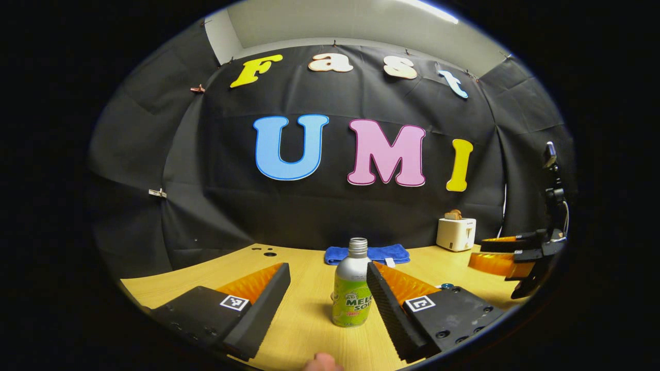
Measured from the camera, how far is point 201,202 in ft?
2.03

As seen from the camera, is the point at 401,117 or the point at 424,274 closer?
the point at 424,274

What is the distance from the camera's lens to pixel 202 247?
23.33 inches

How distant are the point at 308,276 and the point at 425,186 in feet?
2.11

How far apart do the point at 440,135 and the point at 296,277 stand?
94.5cm

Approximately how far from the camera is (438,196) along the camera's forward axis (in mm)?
679

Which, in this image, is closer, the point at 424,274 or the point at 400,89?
the point at 424,274

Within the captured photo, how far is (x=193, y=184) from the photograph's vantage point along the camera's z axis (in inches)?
24.37

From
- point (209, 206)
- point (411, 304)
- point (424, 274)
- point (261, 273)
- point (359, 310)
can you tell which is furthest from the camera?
point (209, 206)

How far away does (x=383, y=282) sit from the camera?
101 mm

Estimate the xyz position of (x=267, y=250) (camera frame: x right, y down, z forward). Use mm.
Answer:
(-272, 304, 647)

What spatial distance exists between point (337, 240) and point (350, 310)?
0.49 meters

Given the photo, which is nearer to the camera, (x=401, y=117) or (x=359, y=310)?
(x=359, y=310)

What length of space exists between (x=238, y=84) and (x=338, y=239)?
1073mm

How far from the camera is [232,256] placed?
50.8cm

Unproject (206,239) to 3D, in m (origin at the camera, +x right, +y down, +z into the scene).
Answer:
(-0.604, 0.278, 0.609)

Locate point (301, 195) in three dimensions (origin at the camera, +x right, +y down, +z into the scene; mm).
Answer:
(-115, 26, 661)

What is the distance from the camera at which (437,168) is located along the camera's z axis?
0.68 metres

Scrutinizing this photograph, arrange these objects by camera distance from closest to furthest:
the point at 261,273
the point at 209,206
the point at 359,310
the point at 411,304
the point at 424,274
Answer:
the point at 411,304 < the point at 261,273 < the point at 359,310 < the point at 424,274 < the point at 209,206

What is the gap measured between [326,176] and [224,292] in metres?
0.61

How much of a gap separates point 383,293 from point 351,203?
0.58 meters

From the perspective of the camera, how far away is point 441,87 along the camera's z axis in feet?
2.25

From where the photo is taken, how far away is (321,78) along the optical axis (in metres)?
0.66
